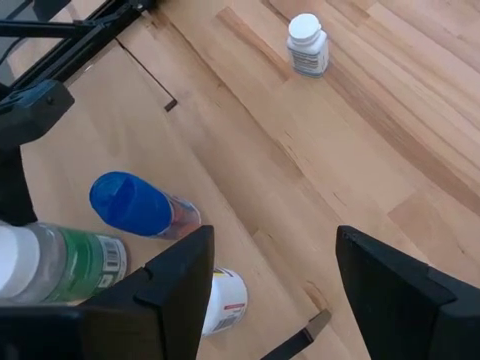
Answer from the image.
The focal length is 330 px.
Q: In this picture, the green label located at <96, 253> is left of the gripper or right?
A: Left, that's it.
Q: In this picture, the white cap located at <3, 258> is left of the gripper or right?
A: Left, that's it.
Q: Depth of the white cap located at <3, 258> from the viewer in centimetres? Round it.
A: 22 cm from the camera.
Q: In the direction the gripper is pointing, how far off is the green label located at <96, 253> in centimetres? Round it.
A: About 15 cm along the axis.
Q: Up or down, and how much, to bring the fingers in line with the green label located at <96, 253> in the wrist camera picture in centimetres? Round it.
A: 10 cm down relative to the gripper axis.
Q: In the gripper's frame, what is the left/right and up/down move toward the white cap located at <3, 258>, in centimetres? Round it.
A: Move 18 cm left and 7 cm down.
